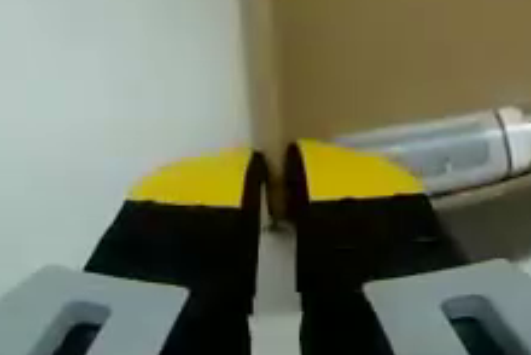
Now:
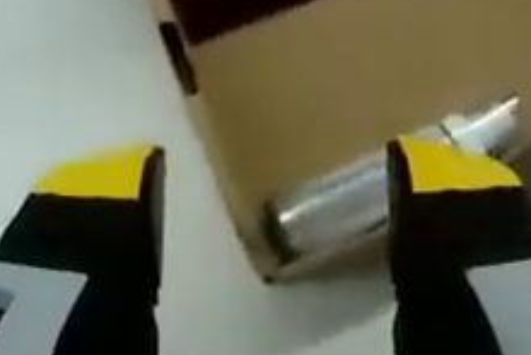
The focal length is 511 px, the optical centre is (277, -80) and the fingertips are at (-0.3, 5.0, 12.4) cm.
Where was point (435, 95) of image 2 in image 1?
[498, 81]
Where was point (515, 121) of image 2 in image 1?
out of view
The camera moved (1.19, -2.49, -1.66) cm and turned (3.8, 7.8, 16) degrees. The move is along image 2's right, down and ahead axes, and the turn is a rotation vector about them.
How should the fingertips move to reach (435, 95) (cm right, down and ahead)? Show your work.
Same point in image 1: (498, 81)
Lens distortion: too large to triangulate
Estimated depth ≈ 23.4 cm
Right of the camera ≈ 7.9 cm
Down from the camera ≈ 8.7 cm
Offset = (right, down, depth) − fingertips = (7.9, 8.7, 23.4) − (-0.3, 5.0, 12.4) = (8.2, 3.7, 11.0) cm
Between the fingers? no
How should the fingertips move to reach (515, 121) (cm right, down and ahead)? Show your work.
Same point in image 1: out of view, so can't triangulate
Estimated depth ≈ 20.4 cm
Right of the camera ≈ 11.0 cm
Down from the camera ≈ 9.3 cm
Offset = (right, down, depth) − fingertips = (11.0, 9.3, 20.4) − (-0.3, 5.0, 12.4) = (11.3, 4.3, 8.0) cm
Between the fingers? no
